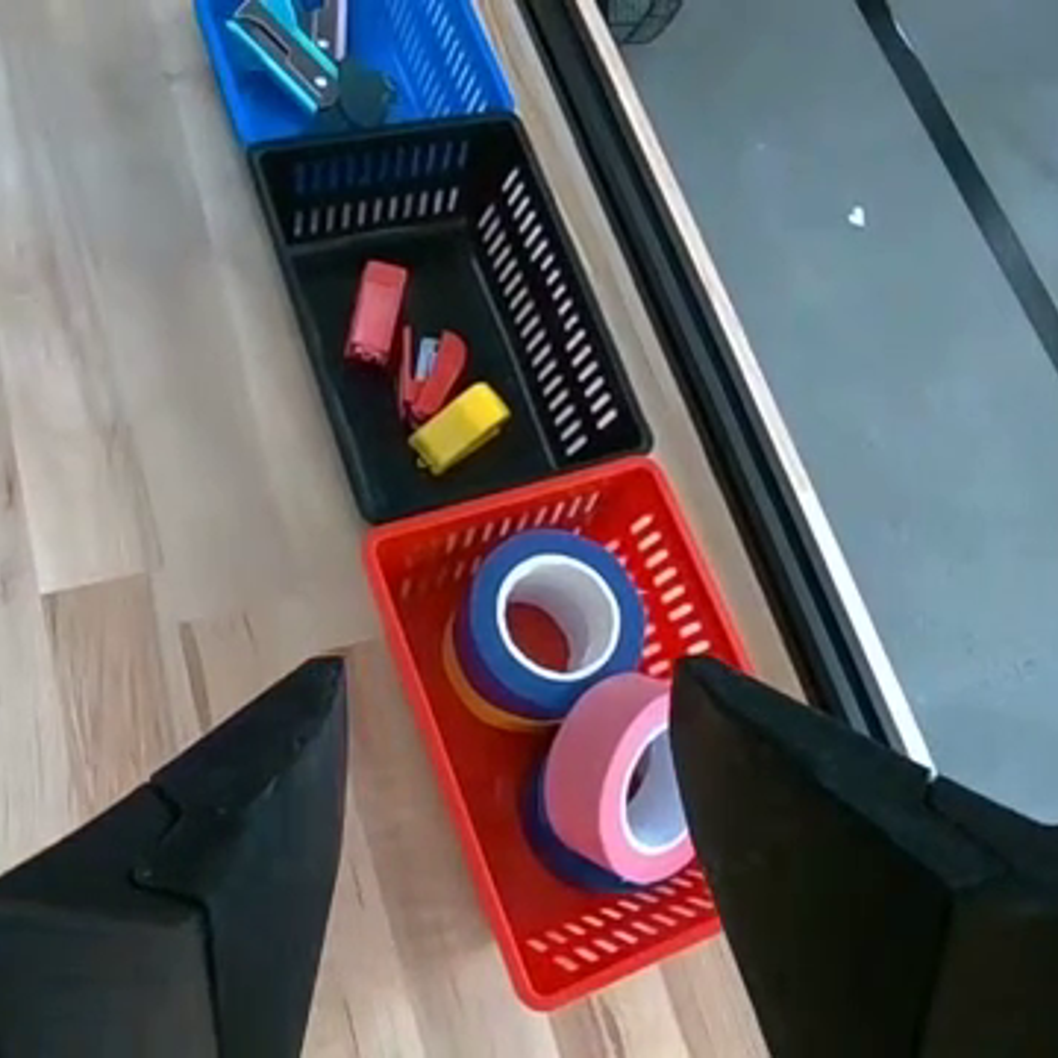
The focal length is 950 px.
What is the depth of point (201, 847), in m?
0.064
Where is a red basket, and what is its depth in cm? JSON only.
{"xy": [580, 938], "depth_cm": 31.0}
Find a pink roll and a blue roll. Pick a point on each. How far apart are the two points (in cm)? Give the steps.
Pink roll: pixel (621, 824), depth ≈ 28.6 cm
Blue roll: pixel (548, 571), depth ≈ 32.8 cm
Difference in the image plane ≈ 7.6 cm
Depth difference = 32.8 - 28.6 = 4.2 cm
Distance = sqrt(difference in the image plane^2 + depth difference^2) = sqrt(7.6^2 + 4.2^2) = 8.7 cm
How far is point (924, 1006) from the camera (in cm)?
6.1
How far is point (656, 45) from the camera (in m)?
1.739
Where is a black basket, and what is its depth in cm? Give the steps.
Position in the image: (418, 195)
Edges: (307, 343), (575, 262)
Size in pixels = sqrt((575 - 307)^2 + (343 - 262)^2) = 280 px
True size ≈ 11.3 cm
Depth = focal length * true size / size in pixels = 950 * 11.3 / 280 = 38.3 cm
